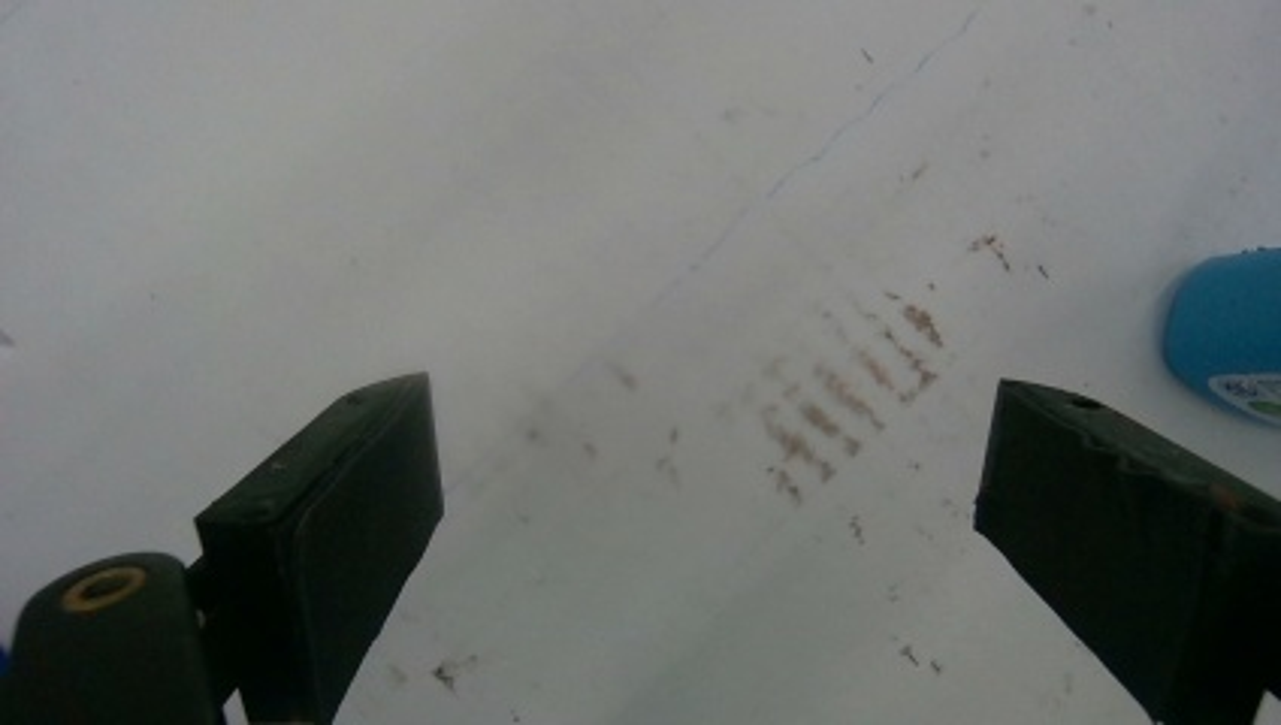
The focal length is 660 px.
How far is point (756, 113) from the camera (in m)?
0.200
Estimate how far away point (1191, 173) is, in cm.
21.4
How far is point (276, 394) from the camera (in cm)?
18.9
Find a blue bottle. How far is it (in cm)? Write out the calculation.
Location: (1225, 309)
Endpoints: (1222, 258), (1222, 403)
Size in pixels = 403 - 258 = 145 px
Actual size ≈ 4.5 cm
Distance from the camera = focal length × actual size / size in pixels = 660 × 4.5 / 145 = 20.5 cm
